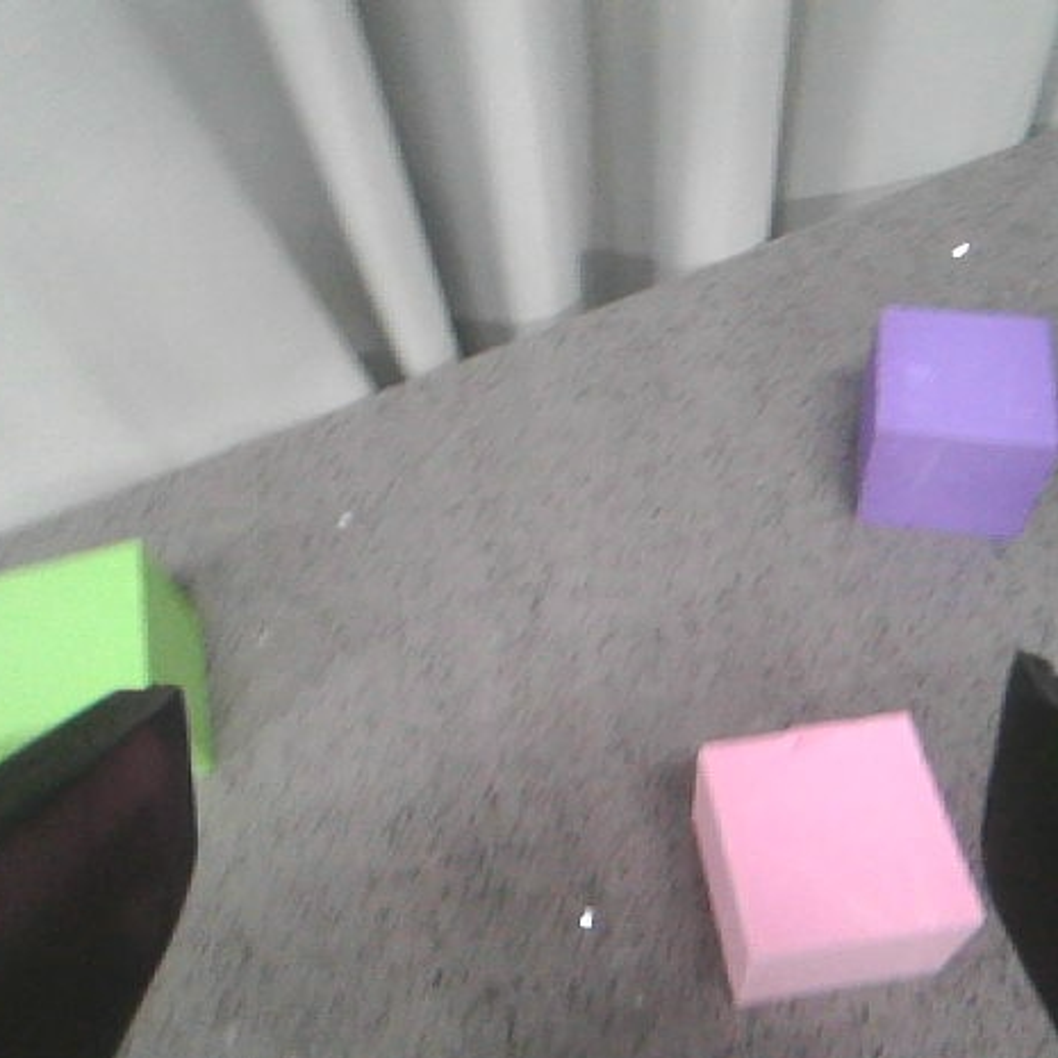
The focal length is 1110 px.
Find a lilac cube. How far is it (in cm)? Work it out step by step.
Pixel: (959, 426)
Endpoints: (954, 531), (968, 313)
Apparent size = √((968 - 954)² + (531 - 313)²) = 218 px
Physical size ≈ 8.0 cm
Depth = focal length × physical size / apparent size = 1110 × 8.0 / 218 = 40.7 cm
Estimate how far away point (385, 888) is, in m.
0.358
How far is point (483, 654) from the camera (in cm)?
40.4
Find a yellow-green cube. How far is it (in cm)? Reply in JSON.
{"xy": [53, 635], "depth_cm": 34.7}
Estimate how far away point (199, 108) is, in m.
0.361
